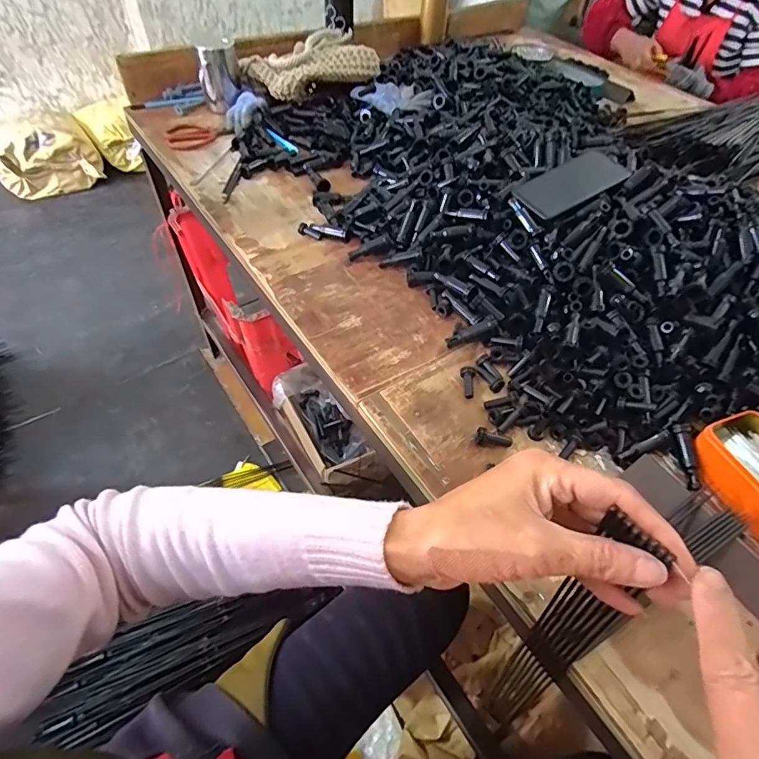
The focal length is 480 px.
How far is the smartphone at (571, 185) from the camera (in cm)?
66.1
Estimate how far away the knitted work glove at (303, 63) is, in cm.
97.1
